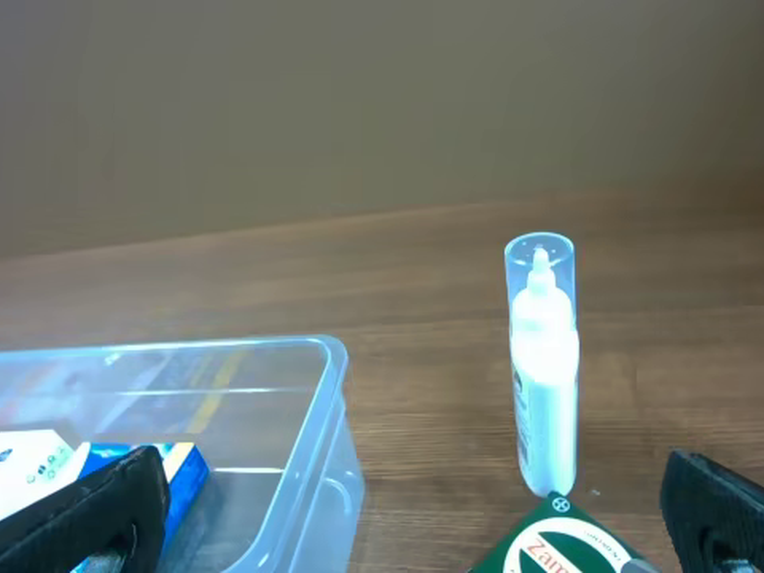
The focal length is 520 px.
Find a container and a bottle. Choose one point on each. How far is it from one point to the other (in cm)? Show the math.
Container: at (244, 397), depth: about 29.3 cm
Bottle: at (540, 252), depth: about 21.3 cm
Difference across the image: about 16.9 cm
Depth difference = 29.3 - 21.3 = 8.0 cm
Total distance = sqrt(difference across the image^2 + depth difference^2) = sqrt(16.9^2 + 8.0^2) = 18.7 cm
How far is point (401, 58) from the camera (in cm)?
52.5
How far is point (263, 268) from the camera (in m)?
0.554
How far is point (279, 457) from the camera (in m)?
0.326
